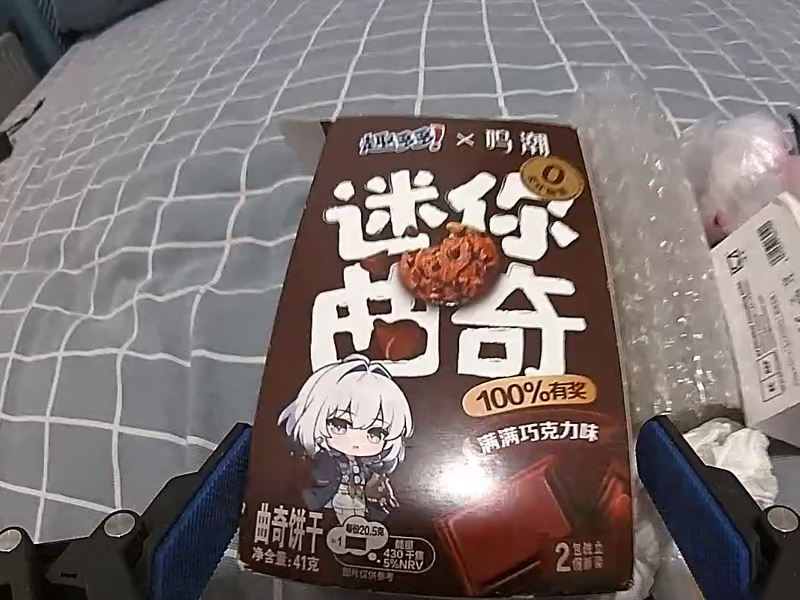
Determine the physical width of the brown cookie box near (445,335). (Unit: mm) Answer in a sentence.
The brown cookie box near (445,335) has a width of 81 millimetres.
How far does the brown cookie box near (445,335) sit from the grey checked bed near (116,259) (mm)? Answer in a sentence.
Taking depth into account, the grey checked bed near (116,259) and the brown cookie box near (445,335) are 213 millimetres apart.
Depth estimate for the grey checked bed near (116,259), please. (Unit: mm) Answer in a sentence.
Measured from the camera, the grey checked bed near (116,259) is 207 millimetres away.
